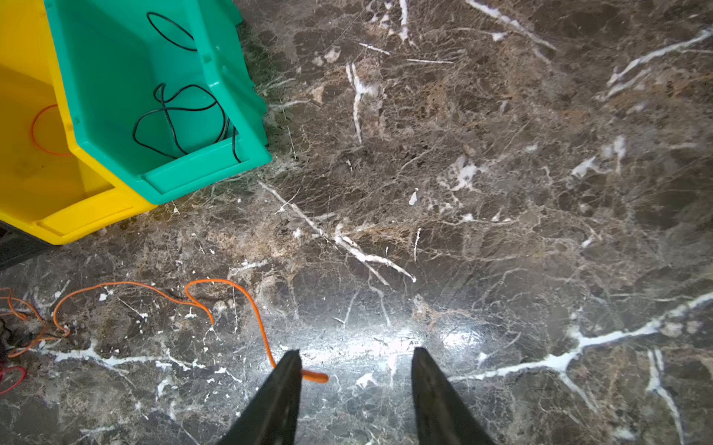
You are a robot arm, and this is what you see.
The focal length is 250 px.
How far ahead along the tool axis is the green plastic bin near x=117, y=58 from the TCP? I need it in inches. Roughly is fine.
Roughly 8 in.
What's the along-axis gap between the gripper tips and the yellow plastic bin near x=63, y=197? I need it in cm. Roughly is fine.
Around 18 cm forward.
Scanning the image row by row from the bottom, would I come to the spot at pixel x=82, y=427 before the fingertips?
Yes.
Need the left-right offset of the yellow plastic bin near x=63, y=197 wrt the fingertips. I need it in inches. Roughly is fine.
My estimate is 12 in left.
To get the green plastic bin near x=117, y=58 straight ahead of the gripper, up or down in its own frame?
Move up.
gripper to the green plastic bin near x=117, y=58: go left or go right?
Left.
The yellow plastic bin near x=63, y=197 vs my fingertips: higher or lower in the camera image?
The yellow plastic bin near x=63, y=197 is higher in the camera image.
